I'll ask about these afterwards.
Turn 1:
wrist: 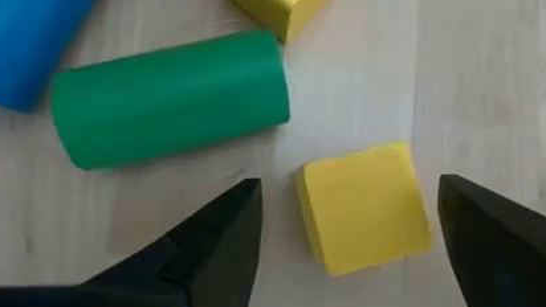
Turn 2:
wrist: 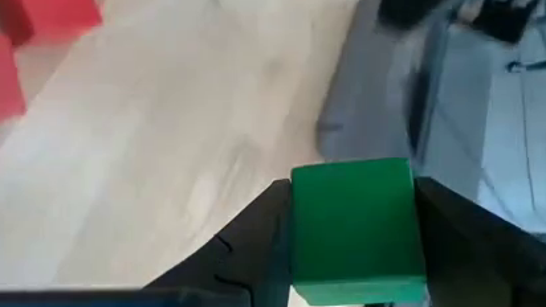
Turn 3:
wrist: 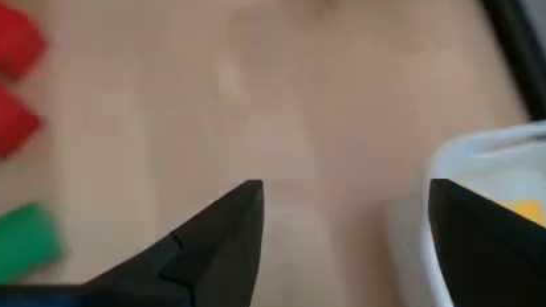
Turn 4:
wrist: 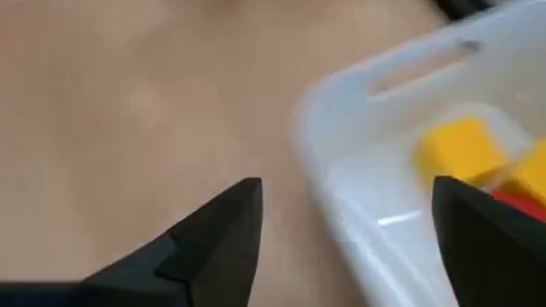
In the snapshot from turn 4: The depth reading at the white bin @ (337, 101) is 173 millimeters.
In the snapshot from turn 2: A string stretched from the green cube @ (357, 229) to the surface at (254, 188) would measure 200 millimeters.
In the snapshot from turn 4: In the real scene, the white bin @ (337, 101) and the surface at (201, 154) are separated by 103 millimeters, point to point.
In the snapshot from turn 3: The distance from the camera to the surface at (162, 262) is 67 millimeters.
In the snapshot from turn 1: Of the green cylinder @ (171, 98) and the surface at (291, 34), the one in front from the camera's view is the green cylinder @ (171, 98).
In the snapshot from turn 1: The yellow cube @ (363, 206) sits 112 millimeters from the camera.
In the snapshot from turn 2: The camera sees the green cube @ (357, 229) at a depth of 91 millimeters.
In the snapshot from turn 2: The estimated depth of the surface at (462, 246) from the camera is 70 millimeters.
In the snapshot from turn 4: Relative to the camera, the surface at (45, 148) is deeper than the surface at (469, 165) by 59 millimeters.
